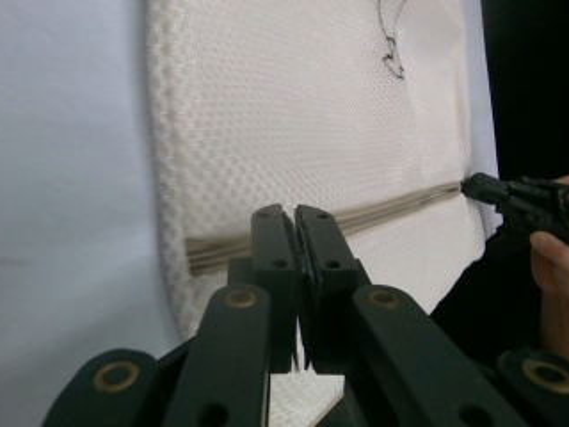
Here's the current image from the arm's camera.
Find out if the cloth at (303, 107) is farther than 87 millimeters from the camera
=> Yes.
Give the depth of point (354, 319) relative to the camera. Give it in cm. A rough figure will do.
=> ~7 centimeters.
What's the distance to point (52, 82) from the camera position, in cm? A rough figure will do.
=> ~10 centimeters.
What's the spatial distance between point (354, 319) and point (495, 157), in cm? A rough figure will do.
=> ~60 centimeters.
